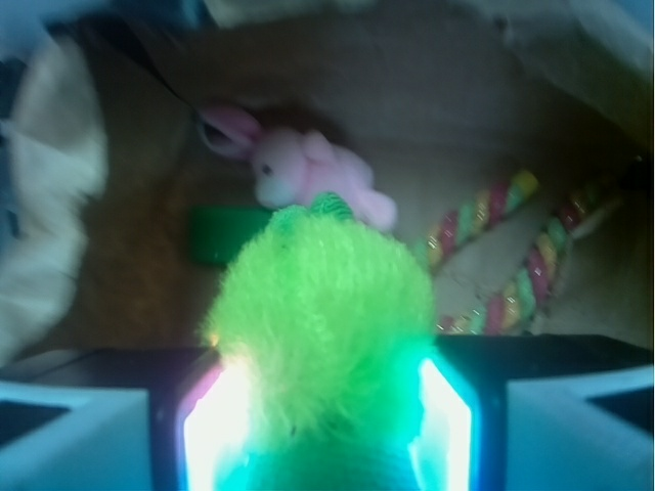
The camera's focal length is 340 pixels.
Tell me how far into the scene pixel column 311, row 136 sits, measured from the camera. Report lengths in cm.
17.3
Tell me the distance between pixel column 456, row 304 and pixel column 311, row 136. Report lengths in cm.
11.3
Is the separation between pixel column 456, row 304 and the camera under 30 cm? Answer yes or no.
yes
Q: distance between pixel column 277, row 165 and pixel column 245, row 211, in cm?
3.1
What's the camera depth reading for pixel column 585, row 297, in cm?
15.9
